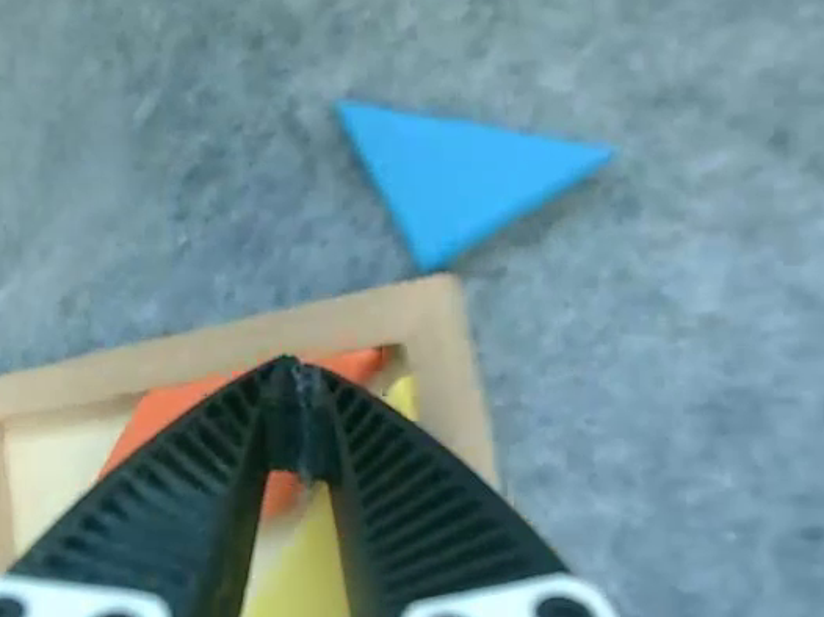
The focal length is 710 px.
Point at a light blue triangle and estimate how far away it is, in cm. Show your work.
Pixel: (466, 173)
Opposite edges: (451, 262), (475, 123)
Size in pixels = sqrt((475 - 451)^2 + (262 - 123)^2) = 141 px
Real size ≈ 2.6 cm
Distance = focal length * real size / size in pixels = 710 * 2.6 / 141 = 13.1 cm
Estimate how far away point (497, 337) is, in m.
0.129
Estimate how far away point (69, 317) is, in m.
0.178
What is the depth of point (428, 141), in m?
0.134
